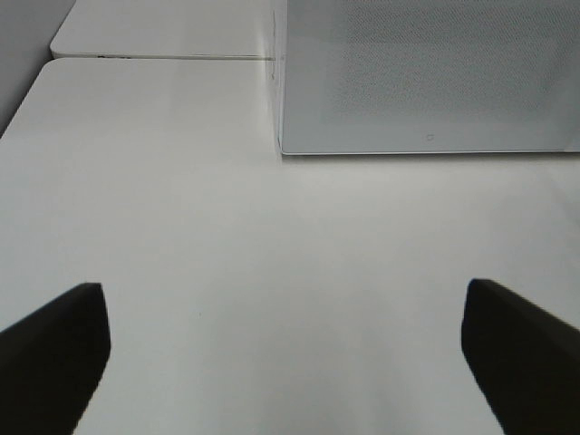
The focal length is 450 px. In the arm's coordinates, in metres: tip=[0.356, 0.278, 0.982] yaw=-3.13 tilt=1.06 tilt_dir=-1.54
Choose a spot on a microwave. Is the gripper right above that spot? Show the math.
Microwave: pixel (377, 76)
Going straight down, the gripper lands: below the image
Offset right in the image ≈ 0.088 m
Offset up in the image ≈ 0.328 m
Image right, in the arm's axes = (cos(yaw), sin(yaw)) = (cos(-3.13), sin(-3.13)) = (-1.000, -0.012)
Image up, in the arm's axes = (-sin(yaw), cos(yaw)) = (0.012, -1.000)
Move = offset right * image right + offset up * image up = 0.088 * (-1.000, -0.012) + 0.328 * (0.012, -1.000) = (-0.084, -0.329) m
Target = tip + move = (0.356, 0.278) + (-0.084, -0.329) = (0.272, -0.051) m
Distance to move = sqrt((-0.084)^2 + (-0.329)^2) = 0.340 m
Lined up (within 0.02 m)? 0.340 >= 0.02, so no
